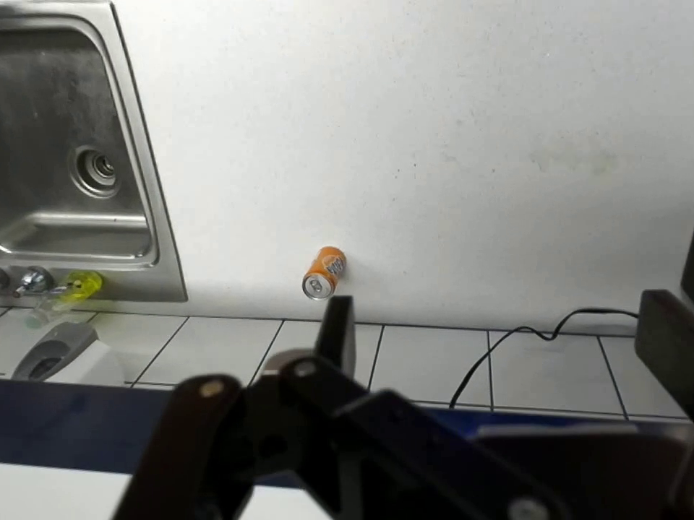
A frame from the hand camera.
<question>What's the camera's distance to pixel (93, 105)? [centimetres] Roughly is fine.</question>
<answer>Roughly 101 cm.</answer>
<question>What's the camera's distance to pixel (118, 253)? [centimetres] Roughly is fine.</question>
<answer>Roughly 109 cm.</answer>
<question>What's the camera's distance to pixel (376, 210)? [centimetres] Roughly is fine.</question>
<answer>Roughly 92 cm.</answer>
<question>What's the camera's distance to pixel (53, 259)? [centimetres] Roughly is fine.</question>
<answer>Roughly 111 cm.</answer>
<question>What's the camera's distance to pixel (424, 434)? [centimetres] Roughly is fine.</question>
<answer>Roughly 9 cm.</answer>
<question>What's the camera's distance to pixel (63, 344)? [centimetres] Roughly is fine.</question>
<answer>Roughly 87 cm.</answer>
